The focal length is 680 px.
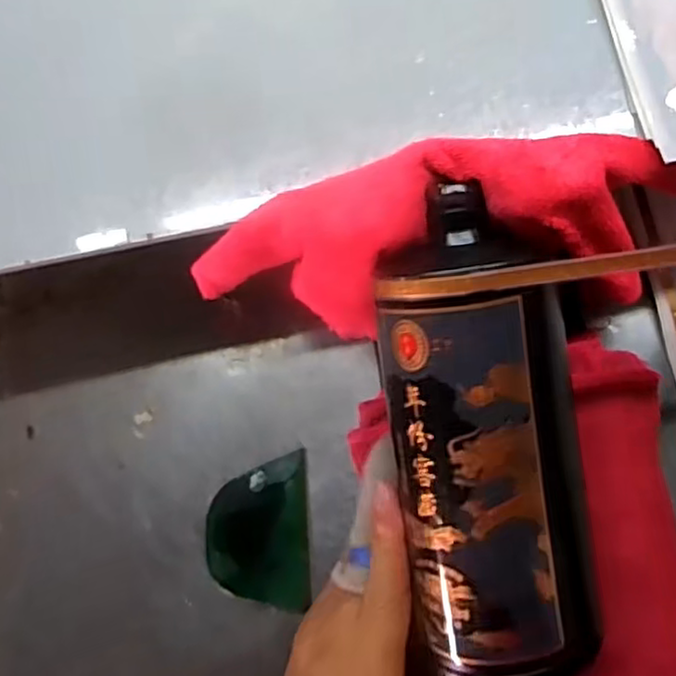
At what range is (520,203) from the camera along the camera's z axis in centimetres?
26.7

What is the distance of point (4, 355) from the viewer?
48.5 centimetres

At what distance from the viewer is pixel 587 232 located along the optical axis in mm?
278

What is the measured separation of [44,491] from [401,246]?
29.1 centimetres

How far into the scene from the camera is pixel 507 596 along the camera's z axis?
270mm

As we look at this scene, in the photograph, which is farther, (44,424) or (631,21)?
(44,424)

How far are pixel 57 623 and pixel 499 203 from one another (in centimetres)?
35.2

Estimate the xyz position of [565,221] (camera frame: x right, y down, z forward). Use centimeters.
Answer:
(9.7, -5.0, 27.2)

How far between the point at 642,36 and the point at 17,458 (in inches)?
16.97

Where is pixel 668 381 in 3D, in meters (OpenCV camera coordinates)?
(0.196, 0.026, 0.381)

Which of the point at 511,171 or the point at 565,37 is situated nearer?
the point at 511,171

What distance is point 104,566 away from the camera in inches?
17.81

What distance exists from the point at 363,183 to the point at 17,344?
0.967ft

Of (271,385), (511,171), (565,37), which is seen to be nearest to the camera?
(511,171)

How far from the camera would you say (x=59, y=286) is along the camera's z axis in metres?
0.476

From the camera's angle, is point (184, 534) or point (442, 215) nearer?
point (442, 215)

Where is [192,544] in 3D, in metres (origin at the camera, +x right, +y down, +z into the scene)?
(-0.074, 0.110, 0.433)

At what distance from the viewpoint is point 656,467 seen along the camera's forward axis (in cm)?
34.2

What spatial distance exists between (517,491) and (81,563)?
0.291 m

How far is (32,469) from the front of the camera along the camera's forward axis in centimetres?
47.2

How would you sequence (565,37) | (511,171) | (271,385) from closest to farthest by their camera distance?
(511,171) < (565,37) < (271,385)

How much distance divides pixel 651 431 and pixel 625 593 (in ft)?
0.251

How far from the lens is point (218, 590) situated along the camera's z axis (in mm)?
426
